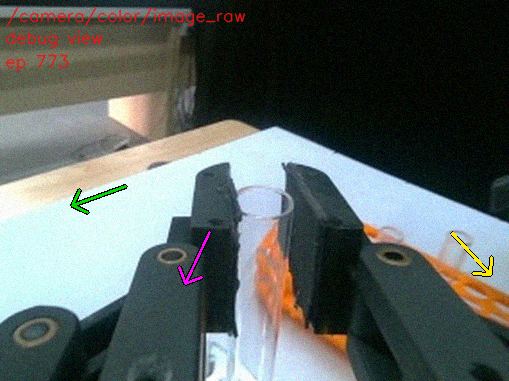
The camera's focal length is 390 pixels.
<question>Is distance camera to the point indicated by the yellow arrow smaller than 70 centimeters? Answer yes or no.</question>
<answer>Yes</answer>
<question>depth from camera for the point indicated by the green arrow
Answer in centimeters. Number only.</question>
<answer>42.3</answer>
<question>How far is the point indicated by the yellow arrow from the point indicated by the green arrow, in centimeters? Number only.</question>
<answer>46.1</answer>
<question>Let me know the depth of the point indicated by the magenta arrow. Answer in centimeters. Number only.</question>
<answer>6.5</answer>
